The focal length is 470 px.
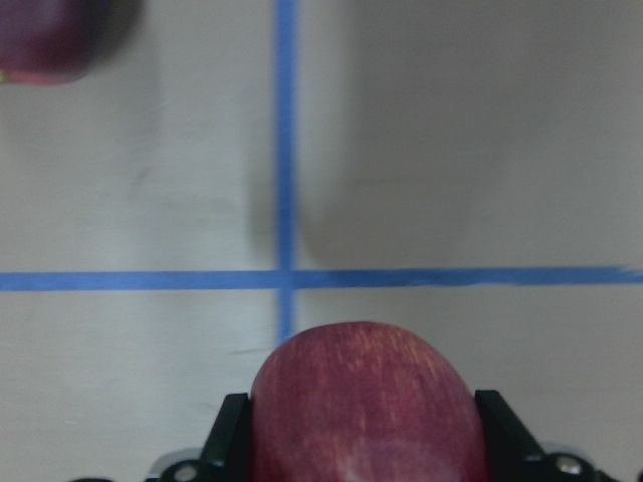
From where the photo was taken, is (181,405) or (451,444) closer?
(451,444)

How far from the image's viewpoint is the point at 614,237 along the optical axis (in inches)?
9.27

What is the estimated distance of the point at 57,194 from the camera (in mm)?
215

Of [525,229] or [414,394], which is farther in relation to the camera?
[525,229]

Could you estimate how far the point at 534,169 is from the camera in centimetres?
22.5

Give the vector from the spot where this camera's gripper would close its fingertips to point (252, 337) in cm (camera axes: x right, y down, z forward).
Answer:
(-4.9, -0.8, 8.0)

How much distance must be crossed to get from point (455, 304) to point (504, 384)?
57 millimetres

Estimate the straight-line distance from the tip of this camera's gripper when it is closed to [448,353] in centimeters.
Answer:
10.4

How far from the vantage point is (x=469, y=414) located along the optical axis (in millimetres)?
139

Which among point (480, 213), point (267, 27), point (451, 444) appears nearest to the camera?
point (451, 444)

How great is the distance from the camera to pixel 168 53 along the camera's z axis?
20.3cm

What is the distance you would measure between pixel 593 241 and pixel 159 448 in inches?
9.97

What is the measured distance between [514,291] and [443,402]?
4.79 inches

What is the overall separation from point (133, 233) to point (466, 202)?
0.162m

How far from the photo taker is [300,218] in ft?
0.739

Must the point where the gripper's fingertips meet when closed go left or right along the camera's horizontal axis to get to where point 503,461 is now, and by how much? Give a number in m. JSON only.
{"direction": "right", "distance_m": 0.036}

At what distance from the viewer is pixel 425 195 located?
22.6cm

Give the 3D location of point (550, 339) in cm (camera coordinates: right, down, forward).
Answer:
(12.0, 5.2, 24.8)

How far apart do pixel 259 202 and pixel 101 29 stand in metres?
0.098

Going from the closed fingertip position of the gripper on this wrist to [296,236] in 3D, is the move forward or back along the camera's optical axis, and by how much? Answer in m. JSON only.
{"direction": "forward", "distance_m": 0.068}

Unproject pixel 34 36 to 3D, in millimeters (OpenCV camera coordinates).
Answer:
(-120, -85, 192)

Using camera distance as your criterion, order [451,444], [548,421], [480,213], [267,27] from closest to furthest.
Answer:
1. [451,444]
2. [267,27]
3. [480,213]
4. [548,421]

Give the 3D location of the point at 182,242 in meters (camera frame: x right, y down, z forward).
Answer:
(-0.069, 0.000, 0.226)

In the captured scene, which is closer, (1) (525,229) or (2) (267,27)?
(2) (267,27)

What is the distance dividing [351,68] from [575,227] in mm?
136

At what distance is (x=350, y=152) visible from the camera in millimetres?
219

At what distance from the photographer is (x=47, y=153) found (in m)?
0.209
